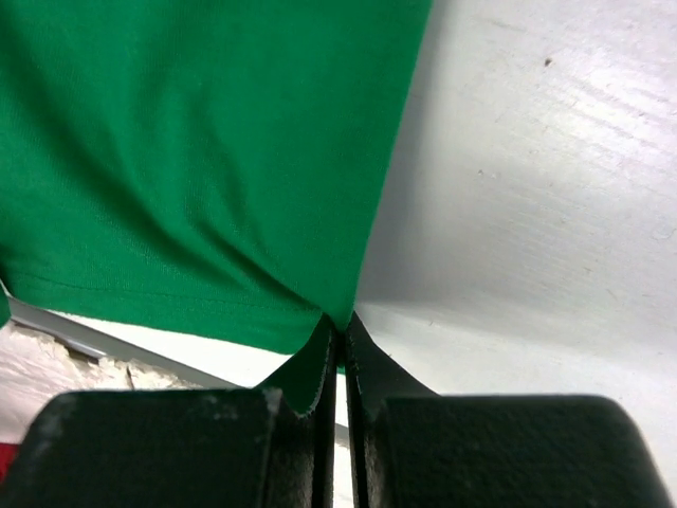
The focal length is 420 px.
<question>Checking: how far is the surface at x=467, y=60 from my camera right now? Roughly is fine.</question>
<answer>4 inches</answer>
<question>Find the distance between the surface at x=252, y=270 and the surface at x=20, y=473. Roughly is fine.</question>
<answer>5 inches</answer>
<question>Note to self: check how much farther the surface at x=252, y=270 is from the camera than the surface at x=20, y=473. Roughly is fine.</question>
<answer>5 inches</answer>
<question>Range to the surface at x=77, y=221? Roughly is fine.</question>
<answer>6 inches</answer>
